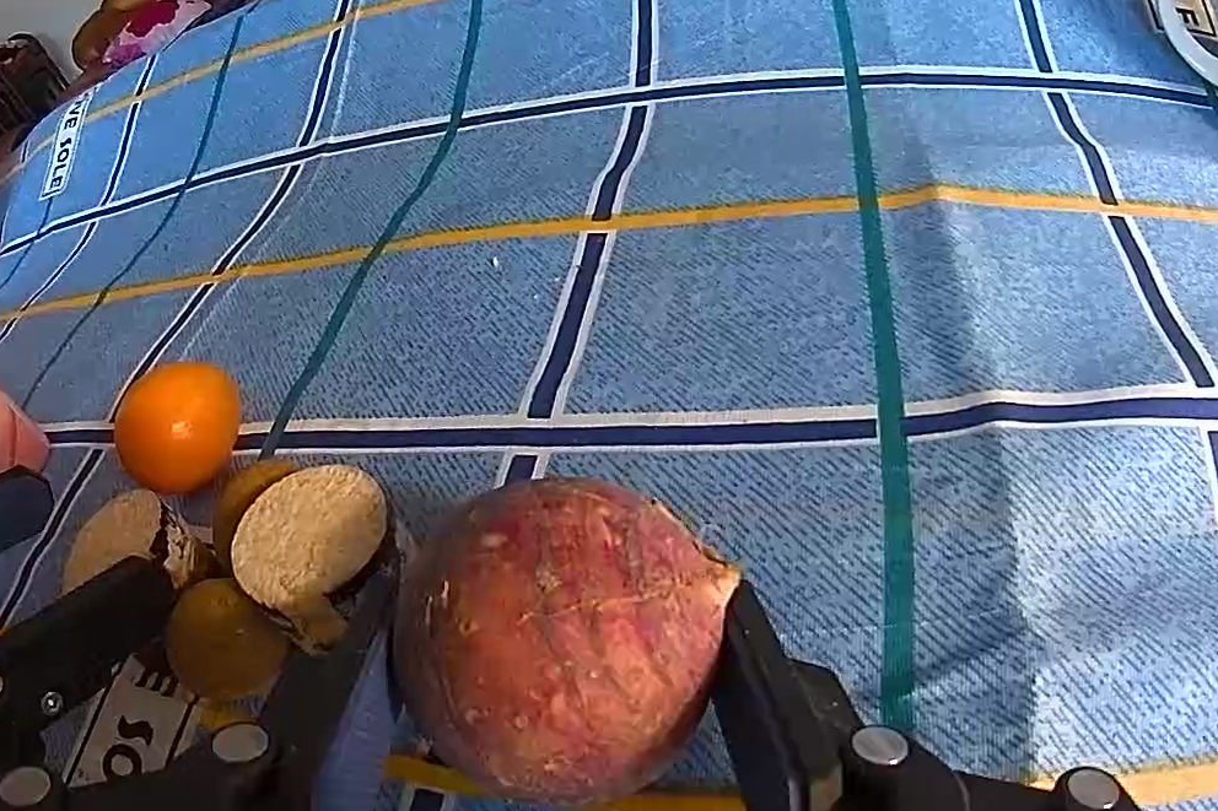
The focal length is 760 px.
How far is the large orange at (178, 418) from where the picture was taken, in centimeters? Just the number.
18.0

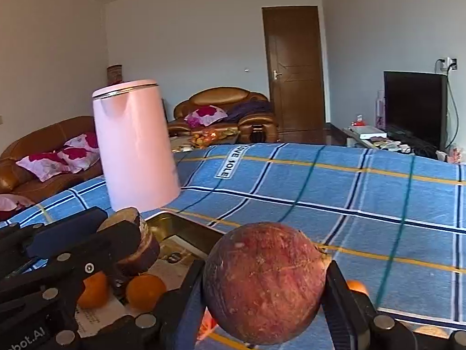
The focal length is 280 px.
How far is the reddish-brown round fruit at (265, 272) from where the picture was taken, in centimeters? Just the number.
9.4

